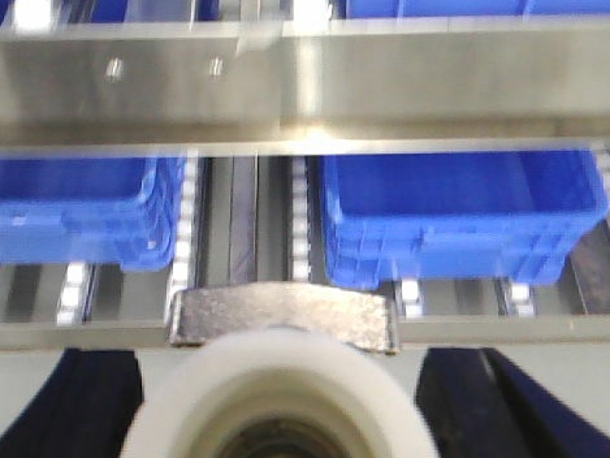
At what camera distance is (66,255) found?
845 mm

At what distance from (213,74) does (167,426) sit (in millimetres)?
303

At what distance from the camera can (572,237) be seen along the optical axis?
0.80 m

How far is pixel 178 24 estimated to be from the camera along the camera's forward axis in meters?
0.36

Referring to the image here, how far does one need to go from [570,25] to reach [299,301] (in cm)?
31.3

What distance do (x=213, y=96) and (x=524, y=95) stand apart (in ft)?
0.62

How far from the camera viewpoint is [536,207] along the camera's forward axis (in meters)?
0.91

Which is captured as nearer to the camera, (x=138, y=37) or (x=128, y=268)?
(x=138, y=37)

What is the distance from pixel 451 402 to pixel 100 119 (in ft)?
1.12

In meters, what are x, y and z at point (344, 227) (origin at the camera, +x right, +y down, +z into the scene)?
(0.048, -0.002, 0.800)

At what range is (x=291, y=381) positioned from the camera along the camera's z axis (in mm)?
96

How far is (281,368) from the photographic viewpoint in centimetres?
9.6

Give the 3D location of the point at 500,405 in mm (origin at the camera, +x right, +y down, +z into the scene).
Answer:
(29, 26, 97)

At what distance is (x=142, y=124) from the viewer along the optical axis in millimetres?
396

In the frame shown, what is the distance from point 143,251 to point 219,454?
761 mm

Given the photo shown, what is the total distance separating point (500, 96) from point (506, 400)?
1.090ft

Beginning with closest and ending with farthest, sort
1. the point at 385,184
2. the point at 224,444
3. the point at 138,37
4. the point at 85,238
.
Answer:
the point at 224,444 → the point at 138,37 → the point at 85,238 → the point at 385,184

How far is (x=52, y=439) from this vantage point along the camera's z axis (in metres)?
0.09

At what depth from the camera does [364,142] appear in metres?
0.42

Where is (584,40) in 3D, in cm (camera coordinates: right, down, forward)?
(15.7, -10.6, 37.2)

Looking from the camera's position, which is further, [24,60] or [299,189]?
[299,189]

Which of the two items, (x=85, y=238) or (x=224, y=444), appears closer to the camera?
(x=224, y=444)

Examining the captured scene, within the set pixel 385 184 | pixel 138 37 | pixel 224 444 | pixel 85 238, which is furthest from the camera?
pixel 385 184
